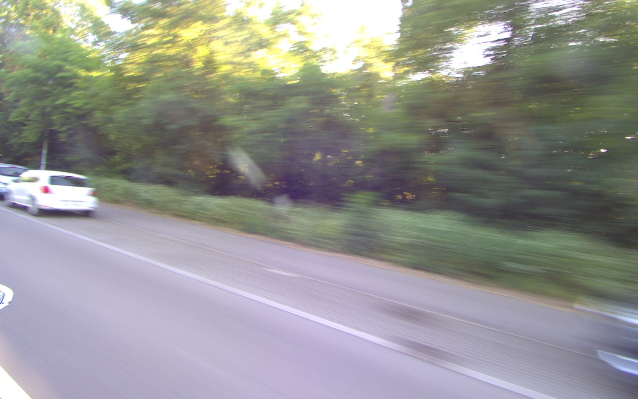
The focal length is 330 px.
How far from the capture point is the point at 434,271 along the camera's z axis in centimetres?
842

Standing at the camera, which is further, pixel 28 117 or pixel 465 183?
pixel 28 117

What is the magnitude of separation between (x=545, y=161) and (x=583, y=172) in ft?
2.65

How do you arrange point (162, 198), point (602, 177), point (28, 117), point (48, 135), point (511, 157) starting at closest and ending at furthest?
point (602, 177) → point (511, 157) → point (162, 198) → point (28, 117) → point (48, 135)

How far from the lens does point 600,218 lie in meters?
7.85

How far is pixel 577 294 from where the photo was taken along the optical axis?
286 inches

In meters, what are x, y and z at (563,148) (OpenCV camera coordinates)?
(6.16, -1.46, 8.30)

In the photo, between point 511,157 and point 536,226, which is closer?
point 536,226

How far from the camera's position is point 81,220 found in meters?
11.1

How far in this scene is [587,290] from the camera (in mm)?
7457

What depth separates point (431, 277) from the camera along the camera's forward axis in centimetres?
804

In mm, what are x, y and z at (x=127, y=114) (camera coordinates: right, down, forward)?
(-7540, -3529, 12803)

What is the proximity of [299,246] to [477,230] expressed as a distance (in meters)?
5.21

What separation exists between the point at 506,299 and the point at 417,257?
2285 millimetres

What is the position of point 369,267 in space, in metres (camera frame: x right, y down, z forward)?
(1.28, 1.49, 8.53)

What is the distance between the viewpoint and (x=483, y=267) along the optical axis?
26.0 feet

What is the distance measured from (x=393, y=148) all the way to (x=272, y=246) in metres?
5.42

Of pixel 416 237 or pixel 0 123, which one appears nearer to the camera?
pixel 416 237

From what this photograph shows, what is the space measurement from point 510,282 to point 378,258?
3.26m

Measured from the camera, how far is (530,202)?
324 inches

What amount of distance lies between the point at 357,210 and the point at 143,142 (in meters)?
12.5

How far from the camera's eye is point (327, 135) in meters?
12.0

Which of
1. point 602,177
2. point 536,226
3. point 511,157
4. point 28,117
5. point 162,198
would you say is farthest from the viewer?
point 28,117
